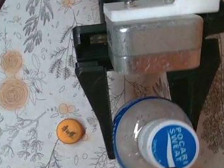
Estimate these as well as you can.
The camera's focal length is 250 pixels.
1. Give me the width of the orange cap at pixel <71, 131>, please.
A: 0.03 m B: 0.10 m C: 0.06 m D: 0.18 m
A
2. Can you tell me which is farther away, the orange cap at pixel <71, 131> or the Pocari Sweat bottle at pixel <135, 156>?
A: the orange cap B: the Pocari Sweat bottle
A
